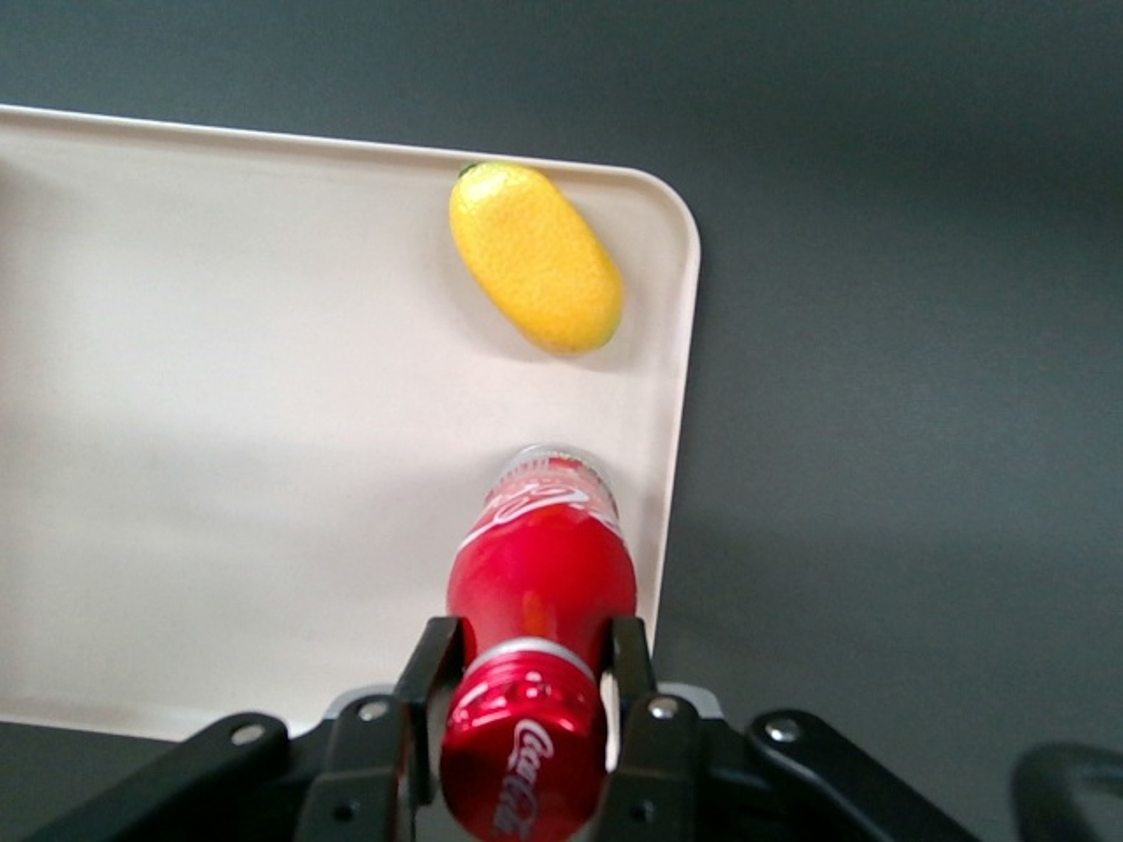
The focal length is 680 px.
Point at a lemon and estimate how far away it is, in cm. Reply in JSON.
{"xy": [529, 246], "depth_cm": 25.5}
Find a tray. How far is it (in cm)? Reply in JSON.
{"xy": [267, 393], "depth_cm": 30.0}
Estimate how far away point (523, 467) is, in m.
0.248
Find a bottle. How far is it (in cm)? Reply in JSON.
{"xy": [544, 574], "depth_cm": 15.7}
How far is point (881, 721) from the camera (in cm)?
30.6
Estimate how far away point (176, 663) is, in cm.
30.8
